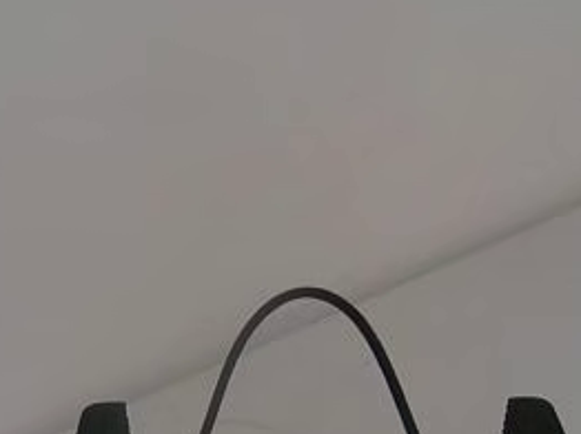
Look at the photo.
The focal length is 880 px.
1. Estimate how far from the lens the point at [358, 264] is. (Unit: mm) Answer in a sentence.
From the lens, the point at [358, 264] is about 516 millimetres away.
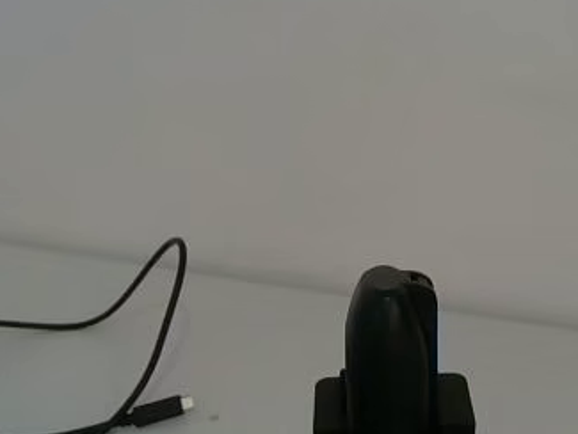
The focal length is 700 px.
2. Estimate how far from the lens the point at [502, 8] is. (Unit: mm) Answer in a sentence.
From the lens, the point at [502, 8] is about 440 millimetres away.
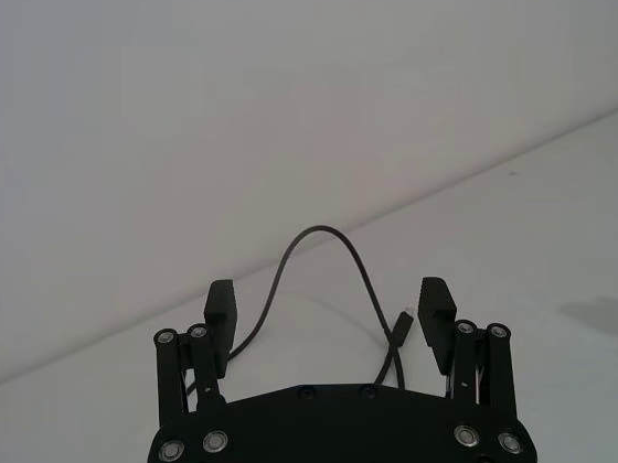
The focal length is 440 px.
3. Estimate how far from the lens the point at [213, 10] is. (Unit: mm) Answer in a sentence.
From the lens, the point at [213, 10] is about 366 millimetres away.
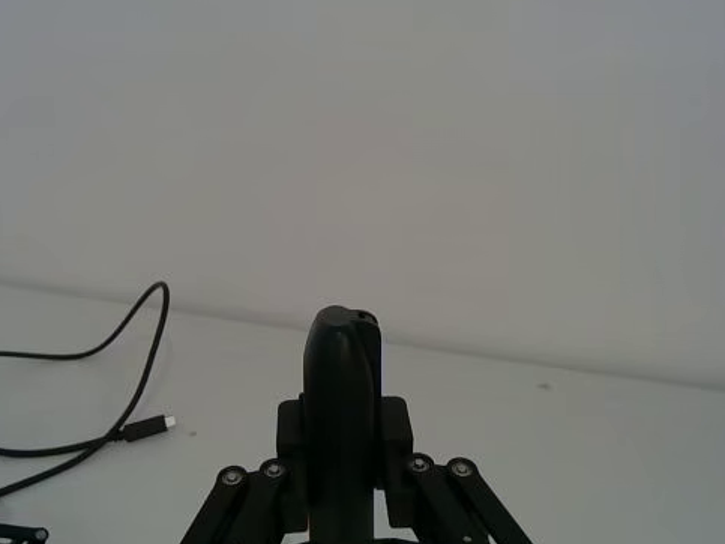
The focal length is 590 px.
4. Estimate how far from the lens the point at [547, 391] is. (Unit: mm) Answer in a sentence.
From the lens, the point at [547, 391] is about 460 millimetres away.
